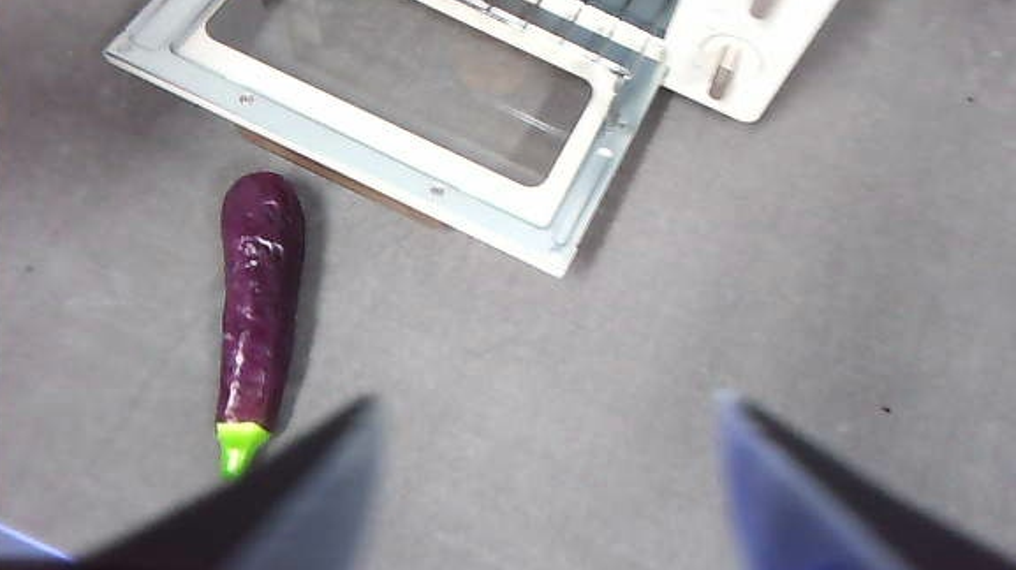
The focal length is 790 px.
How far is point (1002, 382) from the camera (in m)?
0.50
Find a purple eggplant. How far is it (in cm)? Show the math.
Pixel: (263, 219)
Edges: (258, 450), (263, 173)
Size in the image = sqrt((263 - 258)^2 + (450 - 173)^2) = 277 px
Actual size ≈ 15.4 cm
Depth = focal length * actual size / size in the image = 790 * 15.4 / 277 = 43.9 cm
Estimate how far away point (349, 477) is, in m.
0.12
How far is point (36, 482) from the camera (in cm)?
41.5
